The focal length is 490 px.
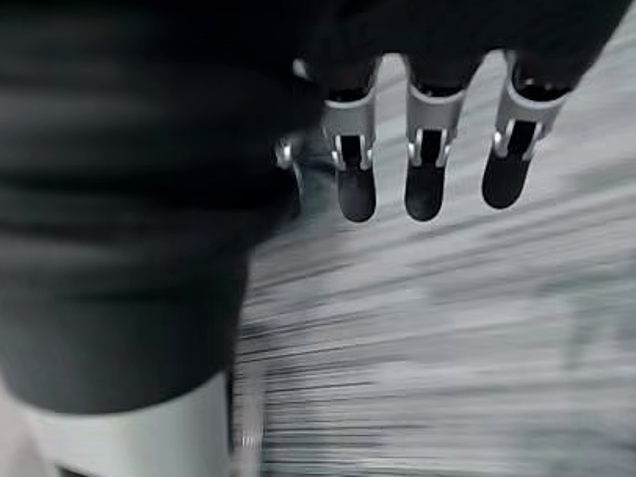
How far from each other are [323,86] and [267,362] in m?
0.802

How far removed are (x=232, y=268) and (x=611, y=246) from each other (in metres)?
0.603

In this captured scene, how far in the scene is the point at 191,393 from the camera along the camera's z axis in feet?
0.231

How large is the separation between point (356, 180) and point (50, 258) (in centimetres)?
10.9

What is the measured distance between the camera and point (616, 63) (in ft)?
2.010

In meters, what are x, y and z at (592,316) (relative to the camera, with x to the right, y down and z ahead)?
(0.317, 0.090, 0.551)

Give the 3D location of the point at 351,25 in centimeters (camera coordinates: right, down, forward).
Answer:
(0.4, -2.4, 6.0)

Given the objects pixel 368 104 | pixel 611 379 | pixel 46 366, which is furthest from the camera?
pixel 611 379

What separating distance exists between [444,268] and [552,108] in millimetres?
574

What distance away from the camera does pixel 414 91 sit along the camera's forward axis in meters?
0.129

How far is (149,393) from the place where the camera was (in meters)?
0.067

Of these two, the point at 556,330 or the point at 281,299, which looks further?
the point at 281,299

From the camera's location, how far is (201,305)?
0.220 feet

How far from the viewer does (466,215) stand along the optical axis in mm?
678

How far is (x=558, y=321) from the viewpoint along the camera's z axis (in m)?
0.571

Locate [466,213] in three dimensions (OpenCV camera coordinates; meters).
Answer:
(0.203, -0.033, 0.679)

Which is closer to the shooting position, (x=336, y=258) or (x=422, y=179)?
(x=422, y=179)

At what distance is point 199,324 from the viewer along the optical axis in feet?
0.222

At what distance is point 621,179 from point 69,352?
2.110 feet

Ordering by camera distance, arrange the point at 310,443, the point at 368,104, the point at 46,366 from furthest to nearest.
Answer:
the point at 310,443, the point at 368,104, the point at 46,366

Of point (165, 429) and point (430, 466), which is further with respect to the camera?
point (430, 466)

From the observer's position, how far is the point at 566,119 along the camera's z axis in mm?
629

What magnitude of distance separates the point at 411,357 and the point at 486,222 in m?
0.210
